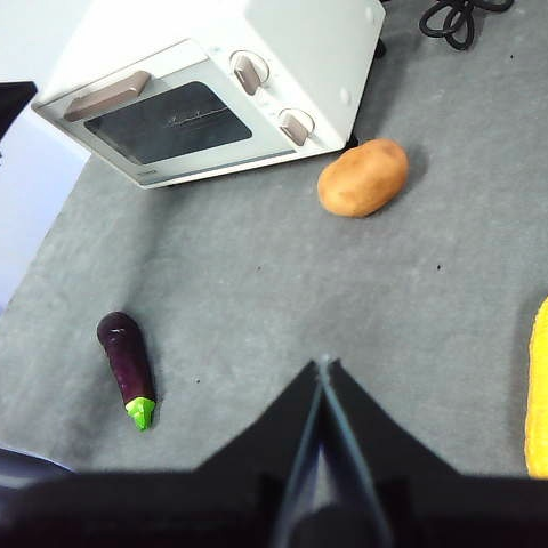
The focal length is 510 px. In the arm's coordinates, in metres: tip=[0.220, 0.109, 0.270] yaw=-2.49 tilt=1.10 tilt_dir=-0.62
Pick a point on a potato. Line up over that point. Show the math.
Potato: at (368, 176)
Spot straight below the gripper: (540, 542)
Error right in the picture: about -0.069 m
Error up in the picture: about 0.299 m
Picture right, in the arm's axes = (cos(yaw), sin(yaw)) = (cos(-2.49), sin(-2.49)) = (-0.795, -0.606)
Picture up, in the arm's axes = (-sin(yaw), cos(yaw)) = (0.606, -0.795)
Move = error right * picture right + error up * picture up = -0.069 * (-0.795, -0.606) + 0.299 * (0.606, -0.795) = (0.236, -0.196) m
Target = tip + move = (0.220, 0.109) + (0.236, -0.196) = (0.456, -0.087) m
Distance to move = sqrt(0.236^2 + (-0.196)^2) = 0.307 m
Lined up already (within 0.02 m)? 0.307 >= 0.02, so no
